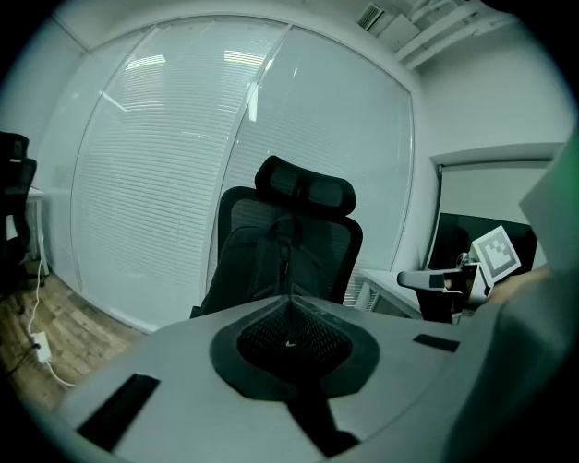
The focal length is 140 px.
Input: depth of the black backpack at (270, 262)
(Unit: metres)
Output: 0.309
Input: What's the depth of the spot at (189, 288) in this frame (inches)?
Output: 24.1
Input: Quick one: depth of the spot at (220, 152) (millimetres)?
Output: 542
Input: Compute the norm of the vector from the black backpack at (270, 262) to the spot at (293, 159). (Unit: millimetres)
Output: 528
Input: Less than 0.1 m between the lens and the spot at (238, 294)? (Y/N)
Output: N
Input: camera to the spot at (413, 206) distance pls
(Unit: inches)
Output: 34.2
